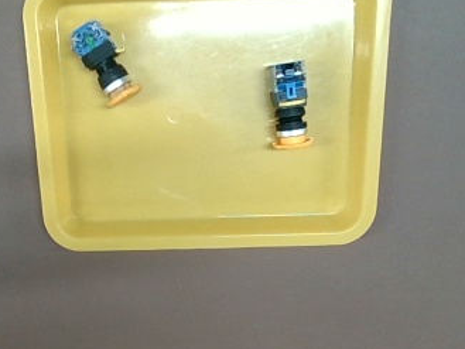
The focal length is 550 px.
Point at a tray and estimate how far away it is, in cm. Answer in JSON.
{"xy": [194, 175], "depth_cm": 56.2}
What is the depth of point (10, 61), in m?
0.54
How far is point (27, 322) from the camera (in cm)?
62.3
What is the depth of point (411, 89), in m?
0.52
